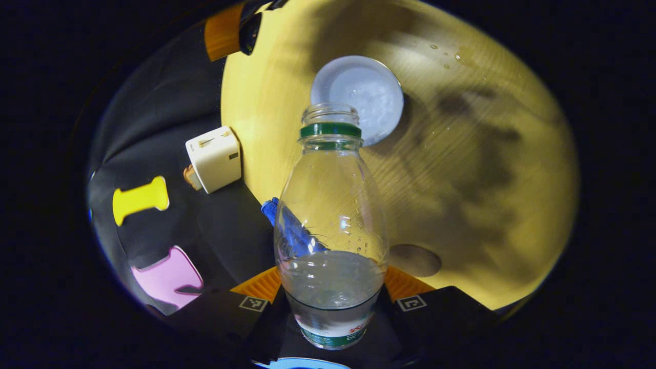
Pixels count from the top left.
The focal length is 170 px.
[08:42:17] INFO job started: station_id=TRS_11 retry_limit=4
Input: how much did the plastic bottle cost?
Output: can't tell from the photo
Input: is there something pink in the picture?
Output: yes, there's a pink object on the dark surface.
Input: In this image, is the point at pixel (358, 98) over 30 cm away from the camera? Write 1 for yes and 0 for no.
Output: 0
Input: Estimate the distance between the camera and the spot at pixel (398, 193). In centimeters, please.
Output: approx. 18.2 cm
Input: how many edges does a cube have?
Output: twelve edges
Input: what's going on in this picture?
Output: a clear bottle with some liquid in it is in front of the gripper, with a round white dish on a yellowish wooden surface and a few small colourful items on a dark surface to the left.
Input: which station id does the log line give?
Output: the station id is TRS_11.
